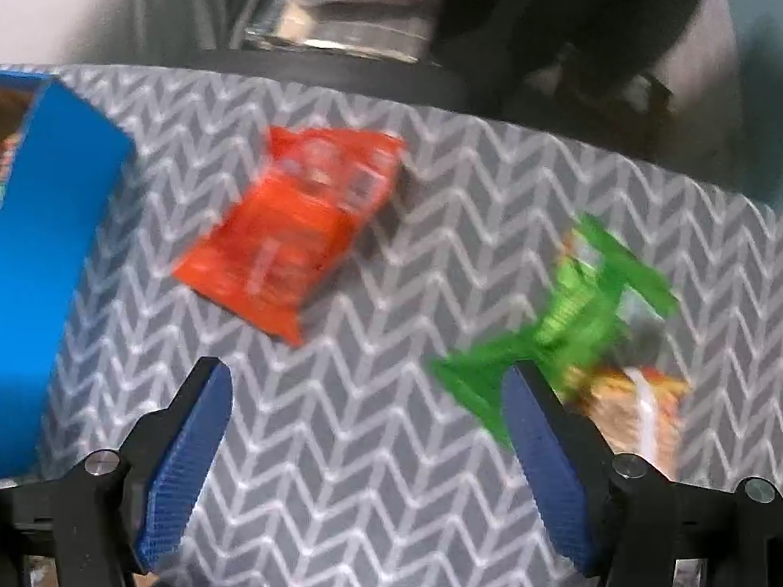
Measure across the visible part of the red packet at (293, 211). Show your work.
Real size ≈ 13.4 cm
Edge pixels: (232, 313), (344, 128)
Apparent size = √((344 - 232)² + (313 - 128)²) = 216 px
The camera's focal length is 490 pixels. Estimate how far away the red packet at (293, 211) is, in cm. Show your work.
Distance = focal length · real size / apparent size = 490 · 13.4 / 216 = 30.4 cm
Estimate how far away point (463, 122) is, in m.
0.32
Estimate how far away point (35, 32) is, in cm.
76.2
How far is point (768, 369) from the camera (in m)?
0.25
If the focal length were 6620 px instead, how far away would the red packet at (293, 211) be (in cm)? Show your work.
Distance = focal length · real size / apparent size = 6620 · 13.4 / 216 = 410.7 cm
